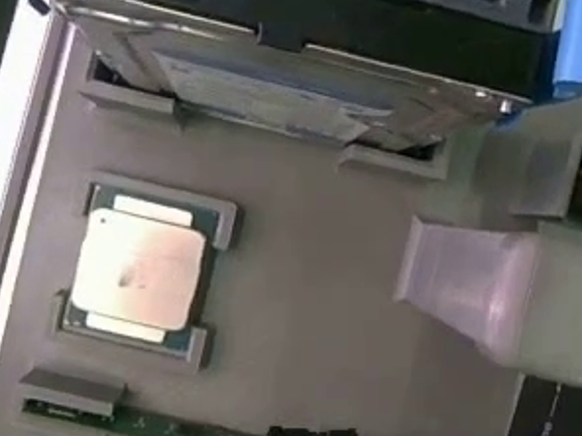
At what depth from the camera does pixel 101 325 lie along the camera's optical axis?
277mm

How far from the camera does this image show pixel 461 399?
29.6 cm

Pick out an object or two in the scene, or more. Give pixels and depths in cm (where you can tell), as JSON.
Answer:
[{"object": "ram", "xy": [177, 429], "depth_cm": 27.7}, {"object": "gray tray", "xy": [325, 211], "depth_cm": 29.2}, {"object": "hard drive", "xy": [305, 83]}, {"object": "CPU chip", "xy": [140, 275], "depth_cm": 27.5}]

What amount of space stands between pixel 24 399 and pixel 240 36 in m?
0.17

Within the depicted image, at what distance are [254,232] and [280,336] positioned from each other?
0.04 metres

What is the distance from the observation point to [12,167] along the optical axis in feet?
0.97

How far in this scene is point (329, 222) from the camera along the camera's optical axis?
292mm

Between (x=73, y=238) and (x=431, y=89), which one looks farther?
(x=73, y=238)

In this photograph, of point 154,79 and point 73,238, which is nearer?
point 154,79

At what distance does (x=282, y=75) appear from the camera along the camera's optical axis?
0.17 meters

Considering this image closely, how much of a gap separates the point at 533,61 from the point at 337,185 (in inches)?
5.87

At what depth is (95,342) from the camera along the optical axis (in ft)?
0.92

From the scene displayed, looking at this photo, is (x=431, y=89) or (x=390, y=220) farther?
(x=390, y=220)

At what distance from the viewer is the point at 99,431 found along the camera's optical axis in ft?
0.87

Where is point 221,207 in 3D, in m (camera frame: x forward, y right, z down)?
(0.279, -0.025, -0.004)

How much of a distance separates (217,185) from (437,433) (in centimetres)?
12.6

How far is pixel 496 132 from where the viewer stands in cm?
29.6

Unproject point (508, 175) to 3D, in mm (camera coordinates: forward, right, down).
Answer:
(296, 83, -16)
